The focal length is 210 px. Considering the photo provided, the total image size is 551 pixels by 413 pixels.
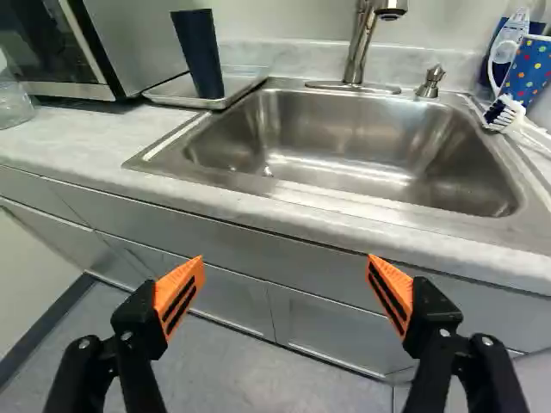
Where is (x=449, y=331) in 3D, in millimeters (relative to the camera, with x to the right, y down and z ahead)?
(89, 62, 107)

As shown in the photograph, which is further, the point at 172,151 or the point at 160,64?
the point at 160,64

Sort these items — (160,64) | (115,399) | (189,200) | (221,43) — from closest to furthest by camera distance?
(189,200), (160,64), (221,43), (115,399)

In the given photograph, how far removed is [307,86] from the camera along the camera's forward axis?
1.939 feet

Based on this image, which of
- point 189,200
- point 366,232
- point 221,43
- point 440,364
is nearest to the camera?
point 440,364

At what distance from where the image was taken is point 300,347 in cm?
78.8

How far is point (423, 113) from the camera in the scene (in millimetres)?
518

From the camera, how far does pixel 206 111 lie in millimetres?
476

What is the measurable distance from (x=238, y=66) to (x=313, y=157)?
0.405 metres

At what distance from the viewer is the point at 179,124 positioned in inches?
17.01

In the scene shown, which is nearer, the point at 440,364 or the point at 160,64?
the point at 440,364

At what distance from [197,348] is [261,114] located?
96.4 centimetres

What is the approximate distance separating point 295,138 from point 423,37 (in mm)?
426

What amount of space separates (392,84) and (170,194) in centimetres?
67.1

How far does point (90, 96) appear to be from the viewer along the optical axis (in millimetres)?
457

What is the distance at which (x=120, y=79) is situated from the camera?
440 millimetres

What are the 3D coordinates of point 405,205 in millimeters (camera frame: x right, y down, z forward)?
(151, -12, 254)

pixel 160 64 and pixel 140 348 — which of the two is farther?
pixel 160 64

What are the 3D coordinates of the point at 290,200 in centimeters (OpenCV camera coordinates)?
(1.0, -1.9, 26.3)

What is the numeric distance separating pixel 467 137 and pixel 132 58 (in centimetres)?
75.7

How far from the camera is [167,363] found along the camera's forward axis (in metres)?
0.845

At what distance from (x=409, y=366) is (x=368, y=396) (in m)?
0.310

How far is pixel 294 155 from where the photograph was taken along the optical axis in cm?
68.4
